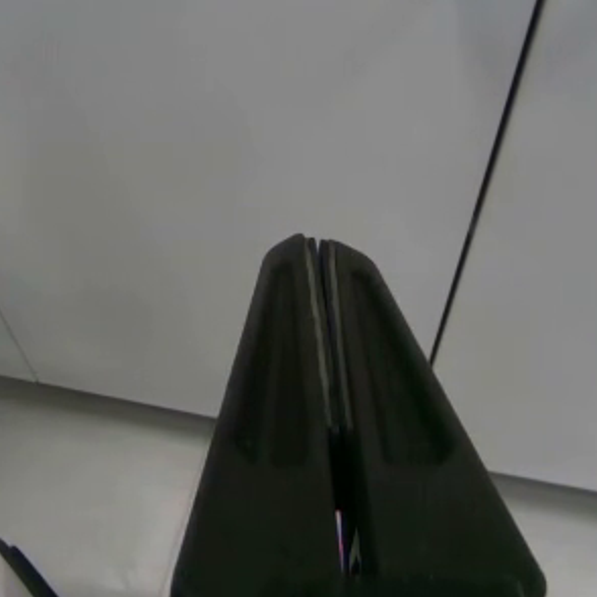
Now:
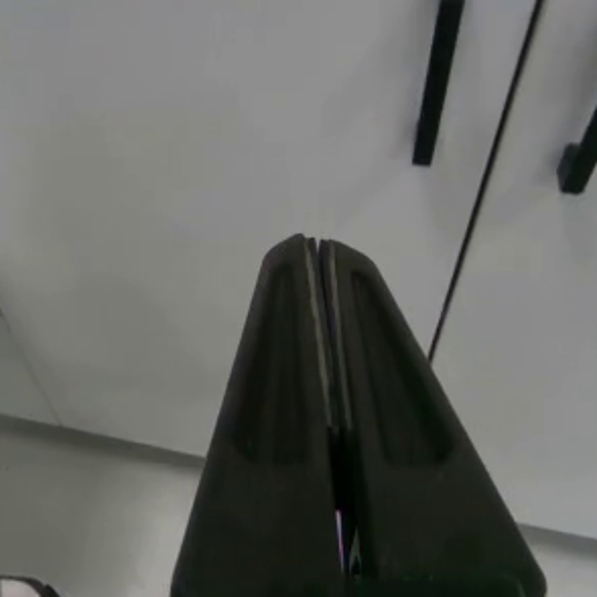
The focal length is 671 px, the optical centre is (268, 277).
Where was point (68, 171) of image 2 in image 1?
[22, 35]
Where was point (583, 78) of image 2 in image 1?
out of view
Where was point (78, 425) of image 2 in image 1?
[57, 380]
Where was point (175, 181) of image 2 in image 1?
[151, 42]
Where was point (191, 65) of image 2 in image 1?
out of view
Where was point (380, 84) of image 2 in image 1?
out of view
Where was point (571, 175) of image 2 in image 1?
out of view
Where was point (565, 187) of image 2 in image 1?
out of view
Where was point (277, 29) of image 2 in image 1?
out of view
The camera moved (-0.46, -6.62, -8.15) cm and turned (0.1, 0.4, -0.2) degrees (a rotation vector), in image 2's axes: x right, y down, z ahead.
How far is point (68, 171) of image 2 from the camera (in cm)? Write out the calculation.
Same point in image 1: (22, 35)
Lens distortion: small
Without the rotation = (22, 35) rotated by (-0.1, -0.4, 0.2) degrees = (18, 35)
Shift in y = 35 - 171 = -136 px
Pixels from centre = 35 - 277 = -242 px
Depth = (focal length * move down - pixels from centre * move ahead) / shift = (671 * (-6.62) - (-242) * (-8.15)) / (-136) = (-4442.02 - 1972.3) / (-136) = -6414.32 / (-136) = 47.2 cm
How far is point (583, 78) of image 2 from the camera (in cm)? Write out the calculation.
Same point in image 1: out of view, so can't triangulate
Depth ≈ 33.7 cm
